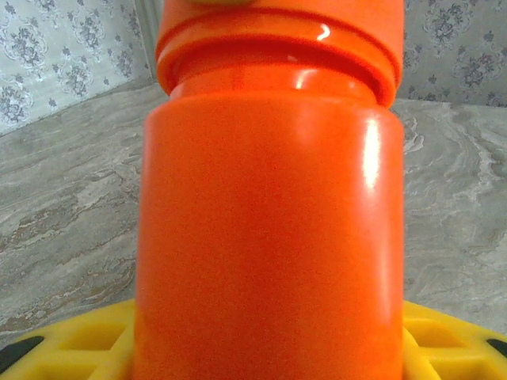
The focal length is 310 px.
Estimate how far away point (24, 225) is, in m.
0.268
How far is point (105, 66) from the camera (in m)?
0.572
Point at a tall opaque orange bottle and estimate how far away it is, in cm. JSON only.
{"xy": [270, 261], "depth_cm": 4.6}
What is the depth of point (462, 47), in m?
0.462
